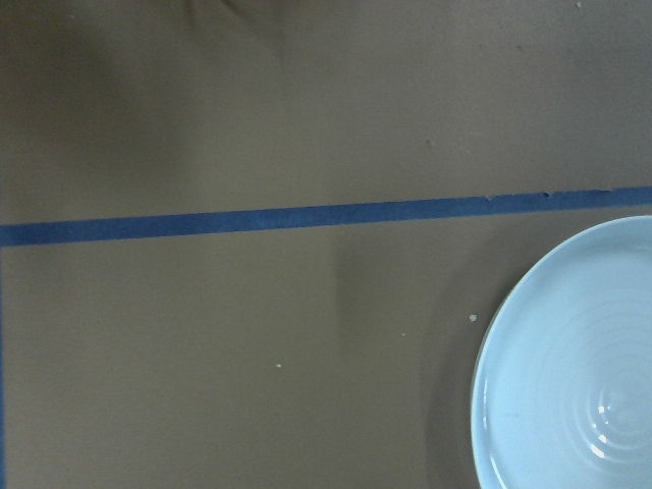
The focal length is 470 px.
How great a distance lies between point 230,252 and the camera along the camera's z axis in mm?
223

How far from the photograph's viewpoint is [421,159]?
0.24m

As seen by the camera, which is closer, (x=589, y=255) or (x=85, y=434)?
(x=85, y=434)

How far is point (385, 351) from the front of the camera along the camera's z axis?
231mm

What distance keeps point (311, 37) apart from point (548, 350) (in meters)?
0.20

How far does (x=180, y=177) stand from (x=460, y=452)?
0.623 ft

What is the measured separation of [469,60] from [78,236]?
0.21 m

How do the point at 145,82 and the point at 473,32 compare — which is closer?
the point at 145,82

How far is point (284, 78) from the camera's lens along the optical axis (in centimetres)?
23.1

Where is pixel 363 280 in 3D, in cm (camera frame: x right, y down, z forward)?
(1.8, 1.6, 23.1)

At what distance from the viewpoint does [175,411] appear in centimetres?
21.7

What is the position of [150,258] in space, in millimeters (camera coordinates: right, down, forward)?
(-81, 5, 219)

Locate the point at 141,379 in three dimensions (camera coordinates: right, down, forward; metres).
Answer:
(-0.084, 0.060, 0.215)

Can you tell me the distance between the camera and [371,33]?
0.24 metres

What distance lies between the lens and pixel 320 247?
0.751 feet

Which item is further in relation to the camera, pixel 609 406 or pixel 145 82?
pixel 609 406

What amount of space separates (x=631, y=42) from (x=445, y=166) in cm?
12.8

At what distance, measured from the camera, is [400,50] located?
0.24 metres

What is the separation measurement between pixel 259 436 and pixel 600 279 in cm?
18.7

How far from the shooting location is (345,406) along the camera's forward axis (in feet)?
0.74

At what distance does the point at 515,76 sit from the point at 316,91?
0.10 m
